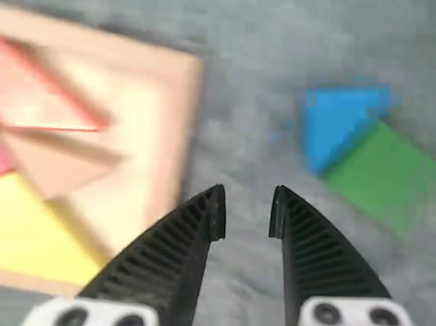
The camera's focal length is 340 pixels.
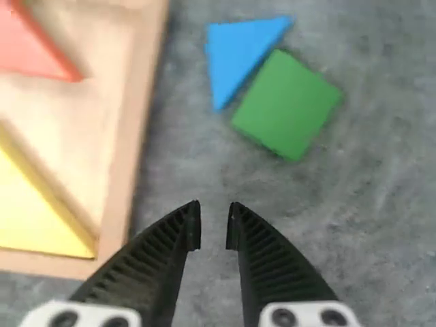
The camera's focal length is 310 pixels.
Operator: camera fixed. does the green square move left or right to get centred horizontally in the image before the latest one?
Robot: left
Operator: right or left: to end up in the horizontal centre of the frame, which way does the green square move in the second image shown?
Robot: left
